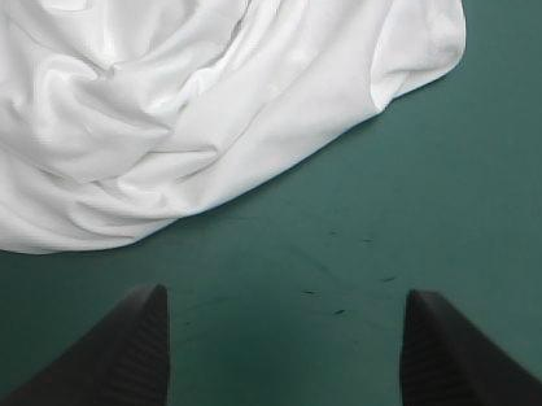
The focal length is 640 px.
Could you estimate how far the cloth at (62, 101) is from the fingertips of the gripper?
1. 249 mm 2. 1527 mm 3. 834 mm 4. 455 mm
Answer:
1.
